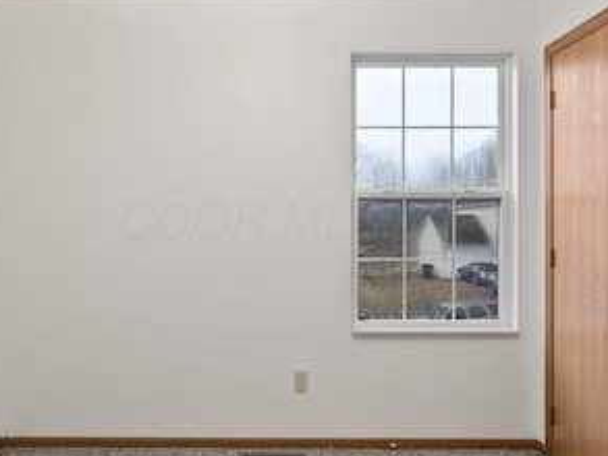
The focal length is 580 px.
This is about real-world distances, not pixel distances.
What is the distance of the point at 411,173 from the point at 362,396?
1267mm

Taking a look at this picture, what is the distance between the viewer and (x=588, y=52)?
2.77 metres

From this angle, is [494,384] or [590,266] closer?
[590,266]

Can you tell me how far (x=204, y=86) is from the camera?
3140 mm

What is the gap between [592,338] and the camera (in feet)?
9.01

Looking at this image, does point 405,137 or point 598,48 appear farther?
point 405,137

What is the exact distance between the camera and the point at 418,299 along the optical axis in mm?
3353

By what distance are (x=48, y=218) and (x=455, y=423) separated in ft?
8.16

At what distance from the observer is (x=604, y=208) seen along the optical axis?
264 cm

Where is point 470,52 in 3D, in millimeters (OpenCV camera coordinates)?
(884, -957, 3258)

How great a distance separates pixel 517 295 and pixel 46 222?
260 centimetres

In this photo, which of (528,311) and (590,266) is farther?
(528,311)

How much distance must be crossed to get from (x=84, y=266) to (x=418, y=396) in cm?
196

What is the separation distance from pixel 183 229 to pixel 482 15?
6.55 feet

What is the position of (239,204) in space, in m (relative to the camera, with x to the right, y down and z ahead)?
(-0.37, -0.13, 3.17)

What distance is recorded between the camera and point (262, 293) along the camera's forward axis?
319 centimetres

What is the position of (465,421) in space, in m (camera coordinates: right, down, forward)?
(0.86, 1.05, 3.27)

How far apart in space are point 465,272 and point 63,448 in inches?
95.0

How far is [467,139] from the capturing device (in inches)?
132

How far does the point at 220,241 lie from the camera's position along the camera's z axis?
3.16 metres

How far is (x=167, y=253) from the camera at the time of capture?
3147mm
